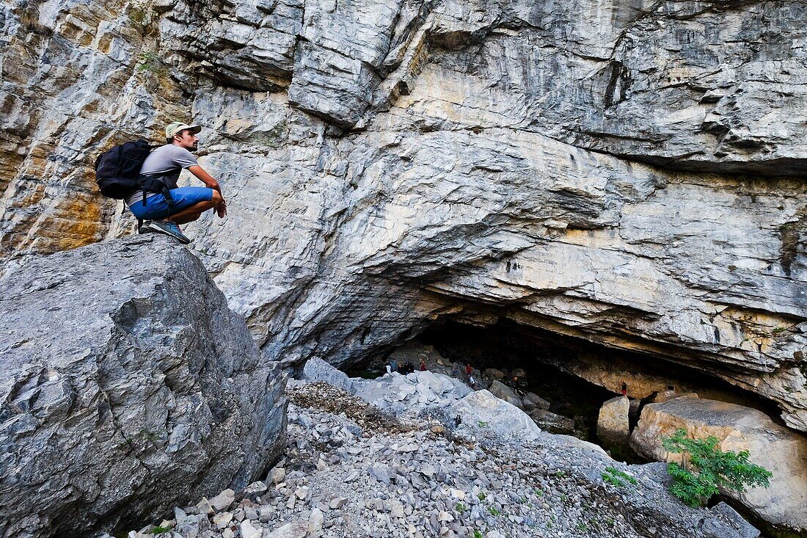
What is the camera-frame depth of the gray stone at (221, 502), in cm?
365.2
